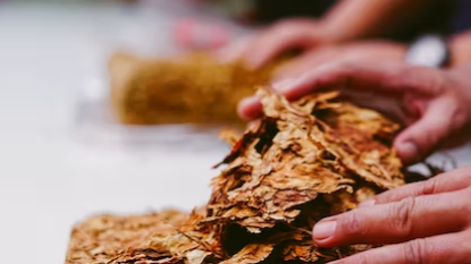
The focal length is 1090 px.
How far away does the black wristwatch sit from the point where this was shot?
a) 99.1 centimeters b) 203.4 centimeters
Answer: a
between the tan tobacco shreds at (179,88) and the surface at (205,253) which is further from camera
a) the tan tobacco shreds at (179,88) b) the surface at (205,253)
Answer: a
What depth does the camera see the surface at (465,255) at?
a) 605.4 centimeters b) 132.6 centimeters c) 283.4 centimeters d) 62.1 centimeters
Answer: d
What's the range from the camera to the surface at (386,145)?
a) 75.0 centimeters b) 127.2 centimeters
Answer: a
